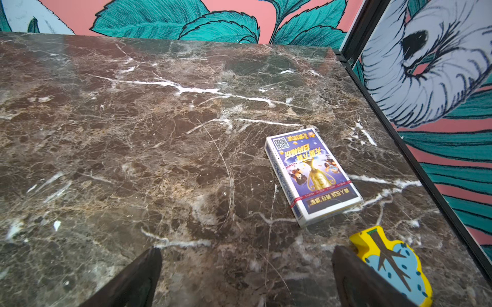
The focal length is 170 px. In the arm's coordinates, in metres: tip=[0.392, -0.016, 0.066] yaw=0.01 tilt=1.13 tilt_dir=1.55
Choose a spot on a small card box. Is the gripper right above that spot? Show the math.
Small card box: at (312, 175)
Where the gripper would land: (239, 270)
Offset right in the picture ≈ 0.067 m
Offset up in the picture ≈ 0.072 m
Picture right, in the arm's axes = (cos(yaw), sin(yaw)) = (cos(0.01), sin(0.01)) = (1.000, 0.010)
Picture up, in the arm's axes = (-sin(yaw), cos(yaw)) = (-0.010, 1.000)
Move = offset right * picture right + offset up * picture up = 0.067 * (1.000, 0.010) + 0.072 * (-0.010, 1.000) = (0.066, 0.073) m
Target = tip + move = (0.392, -0.016) + (0.066, 0.073) = (0.458, 0.057) m
Distance to move = sqrt(0.066^2 + 0.073^2) = 0.098 m
Lined up (within 0.02 m)? 0.098 >= 0.02, so no
